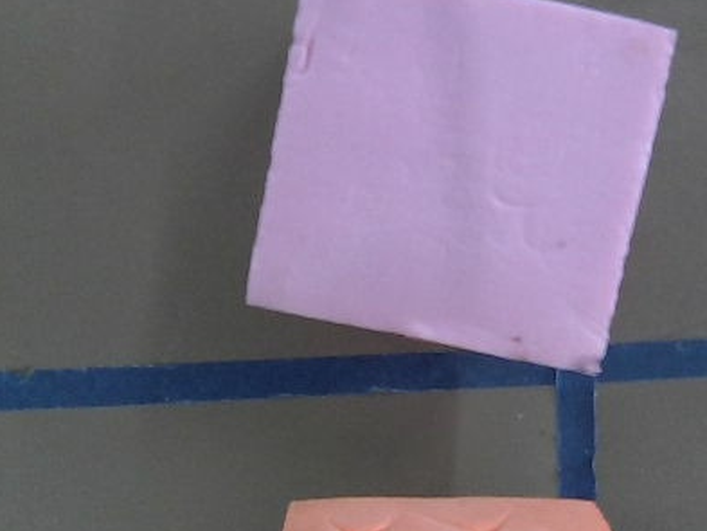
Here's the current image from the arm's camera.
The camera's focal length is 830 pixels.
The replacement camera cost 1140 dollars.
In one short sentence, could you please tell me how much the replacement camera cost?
The replacement camera cost 1140 dollars.
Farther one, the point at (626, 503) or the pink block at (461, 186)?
The point at (626, 503).
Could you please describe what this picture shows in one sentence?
A square, pinkish-purple piece with slightly rough edges lies on a grey surface marked with blue strips, and part of a salmon-coloured object shows at the bottom edge.
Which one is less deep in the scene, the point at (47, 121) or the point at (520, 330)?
The point at (520, 330).
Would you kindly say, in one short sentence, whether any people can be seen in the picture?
No, there are no people in view.
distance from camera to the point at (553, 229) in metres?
0.138 metres.
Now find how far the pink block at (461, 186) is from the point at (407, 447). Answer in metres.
0.090 metres.
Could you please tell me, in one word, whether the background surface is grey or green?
Grey
